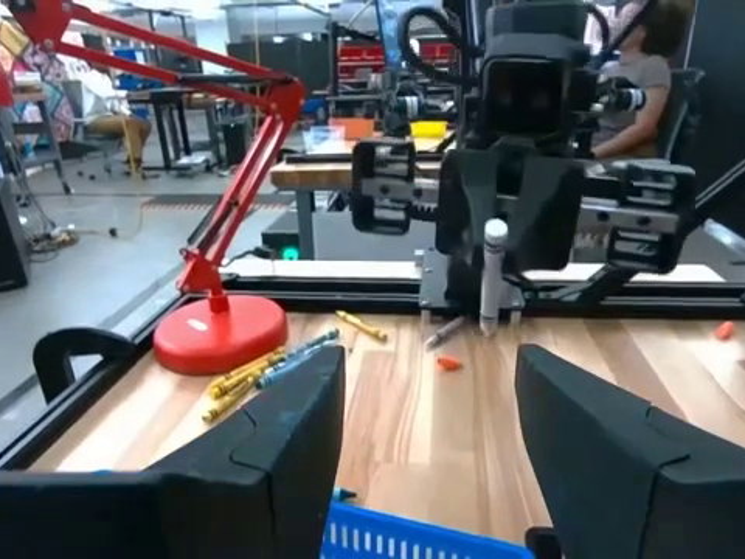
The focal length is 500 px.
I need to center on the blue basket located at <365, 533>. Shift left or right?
left
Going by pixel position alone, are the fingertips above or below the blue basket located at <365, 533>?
above
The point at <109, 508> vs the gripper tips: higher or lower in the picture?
lower
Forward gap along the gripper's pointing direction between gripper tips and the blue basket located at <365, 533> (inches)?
4.7 in
